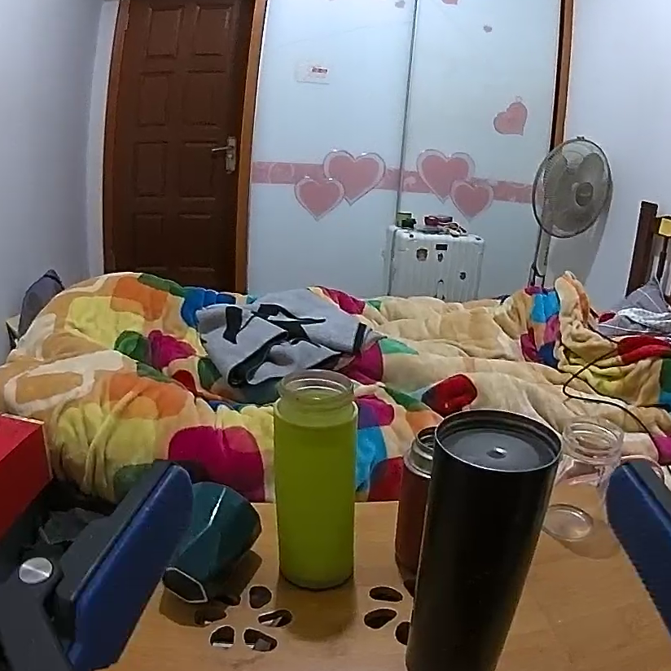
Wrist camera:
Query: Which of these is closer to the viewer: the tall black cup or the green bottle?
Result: The tall black cup is nearer the lens.
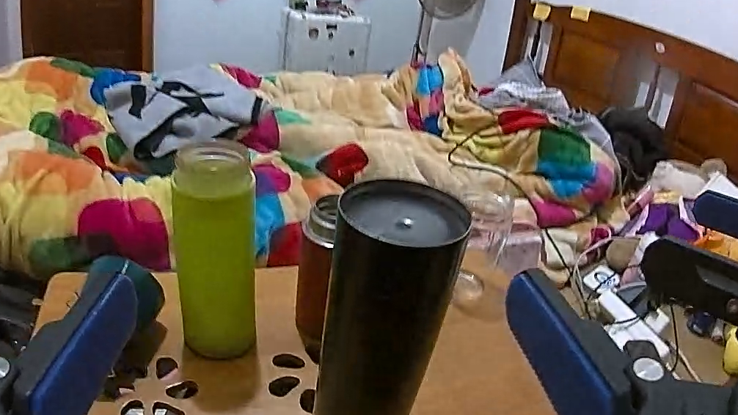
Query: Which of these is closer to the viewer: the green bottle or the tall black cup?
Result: The tall black cup is nearer the lens.
